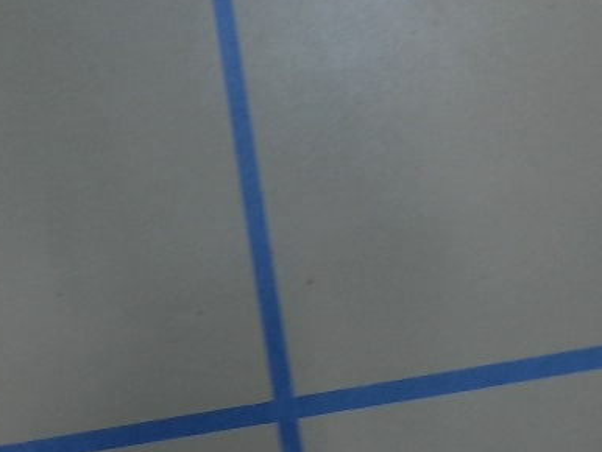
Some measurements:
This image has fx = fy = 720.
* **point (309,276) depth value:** 34.7 cm
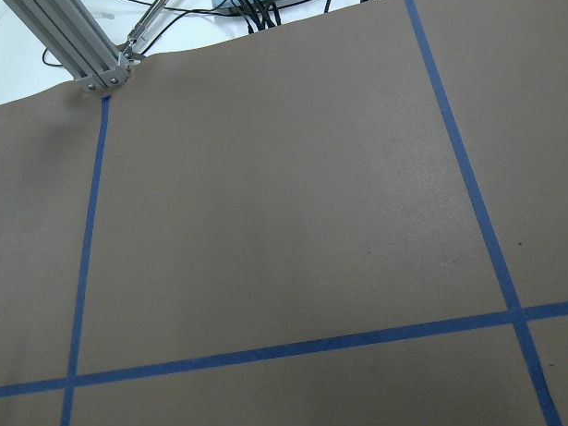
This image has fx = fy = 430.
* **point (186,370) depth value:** 37.9 cm
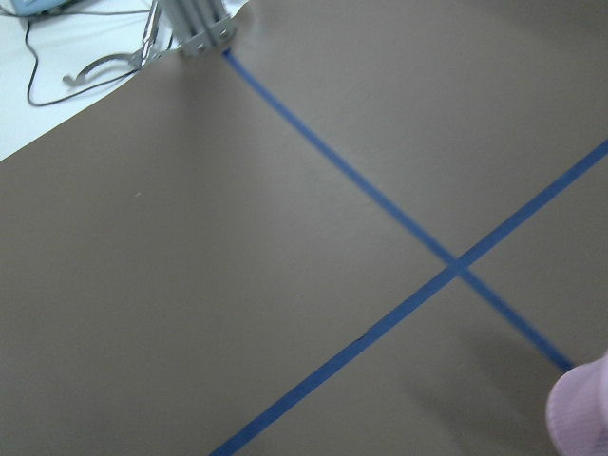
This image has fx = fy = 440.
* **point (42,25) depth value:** 78.7 cm
